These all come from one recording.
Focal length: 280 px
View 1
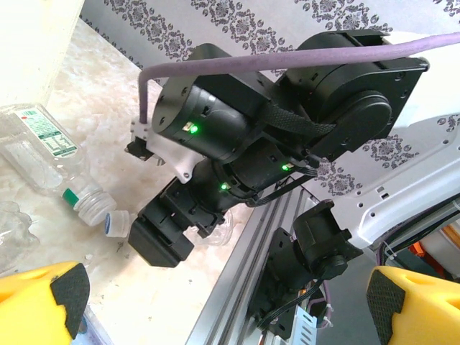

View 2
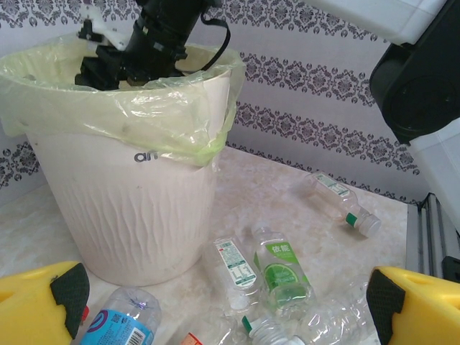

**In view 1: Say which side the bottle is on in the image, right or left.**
left

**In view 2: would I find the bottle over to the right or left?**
left

